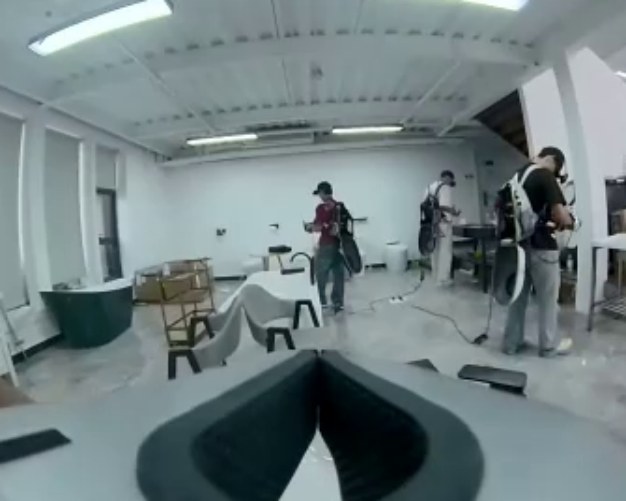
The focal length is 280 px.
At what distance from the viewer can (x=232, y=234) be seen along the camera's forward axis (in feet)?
16.408

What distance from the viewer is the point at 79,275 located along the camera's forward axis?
3333mm

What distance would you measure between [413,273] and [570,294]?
2.602m

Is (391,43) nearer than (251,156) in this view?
Yes

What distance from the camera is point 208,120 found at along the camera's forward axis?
3.982 metres

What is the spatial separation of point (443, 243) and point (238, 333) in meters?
3.268

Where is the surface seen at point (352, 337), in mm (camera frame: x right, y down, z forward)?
(370, 835, 2655)

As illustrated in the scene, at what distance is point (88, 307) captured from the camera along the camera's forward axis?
2.621 m

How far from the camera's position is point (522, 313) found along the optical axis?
1820 mm

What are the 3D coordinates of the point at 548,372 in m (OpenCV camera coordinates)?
(1.609, 0.896, 1.551)

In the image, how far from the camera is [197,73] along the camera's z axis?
268.8cm

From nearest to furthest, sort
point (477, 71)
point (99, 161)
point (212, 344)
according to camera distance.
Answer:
point (212, 344), point (477, 71), point (99, 161)

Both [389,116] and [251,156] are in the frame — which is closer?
[389,116]

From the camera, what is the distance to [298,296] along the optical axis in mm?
2183

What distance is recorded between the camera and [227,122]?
13.202ft

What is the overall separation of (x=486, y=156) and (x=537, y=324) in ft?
11.356

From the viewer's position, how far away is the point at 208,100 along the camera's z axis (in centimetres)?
342.8

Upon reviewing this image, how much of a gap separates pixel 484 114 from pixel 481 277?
106.19 inches

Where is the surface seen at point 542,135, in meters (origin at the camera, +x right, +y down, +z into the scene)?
(2.788, -1.328, 2.637)

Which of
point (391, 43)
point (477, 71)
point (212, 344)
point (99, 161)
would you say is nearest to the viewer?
point (212, 344)

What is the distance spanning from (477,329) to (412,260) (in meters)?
2.843

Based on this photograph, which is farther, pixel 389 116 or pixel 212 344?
pixel 389 116

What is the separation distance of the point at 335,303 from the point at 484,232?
2.169 m
